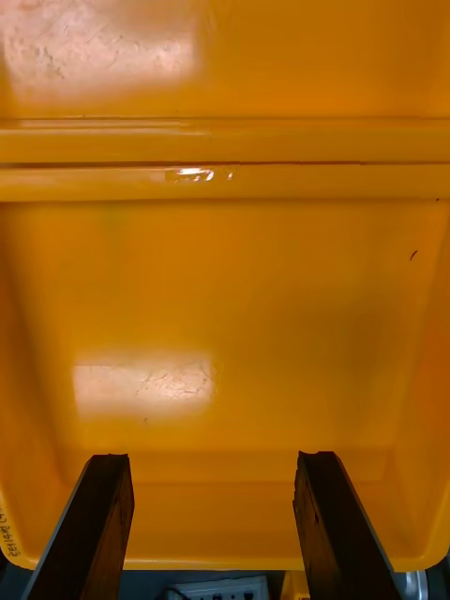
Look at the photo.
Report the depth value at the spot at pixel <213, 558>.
~0.296 m
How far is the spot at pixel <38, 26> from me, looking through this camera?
~0.201 m
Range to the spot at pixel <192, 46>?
~0.204 m
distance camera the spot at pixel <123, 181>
~0.172 m
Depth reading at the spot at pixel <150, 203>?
~0.239 m
